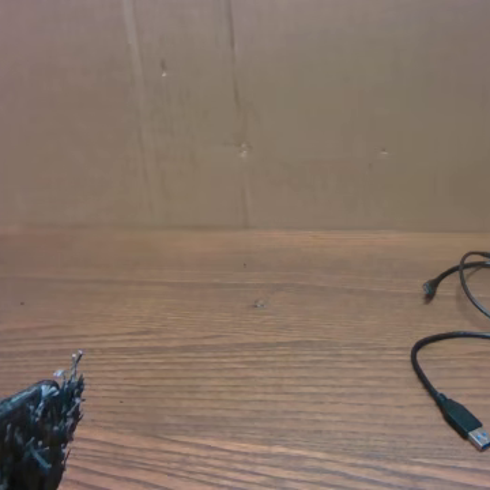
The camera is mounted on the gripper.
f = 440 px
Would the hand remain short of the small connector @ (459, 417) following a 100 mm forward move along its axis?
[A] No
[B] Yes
[B]
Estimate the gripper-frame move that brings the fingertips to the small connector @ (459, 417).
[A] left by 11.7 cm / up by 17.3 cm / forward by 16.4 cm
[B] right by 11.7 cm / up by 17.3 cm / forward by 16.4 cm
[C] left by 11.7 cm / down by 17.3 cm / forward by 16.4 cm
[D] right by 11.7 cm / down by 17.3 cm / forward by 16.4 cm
[D]
